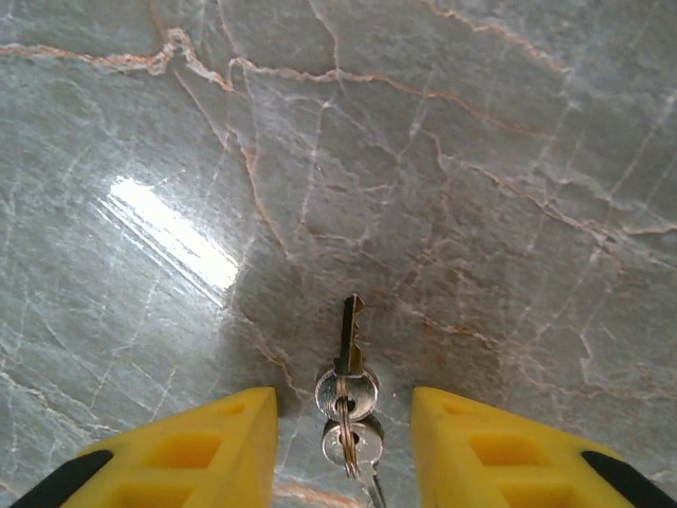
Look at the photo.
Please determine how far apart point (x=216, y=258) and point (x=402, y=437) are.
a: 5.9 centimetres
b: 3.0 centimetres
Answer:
a
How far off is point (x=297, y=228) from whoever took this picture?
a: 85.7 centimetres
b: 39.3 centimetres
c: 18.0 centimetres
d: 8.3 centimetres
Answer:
d
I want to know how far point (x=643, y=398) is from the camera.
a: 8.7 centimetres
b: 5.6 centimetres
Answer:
a
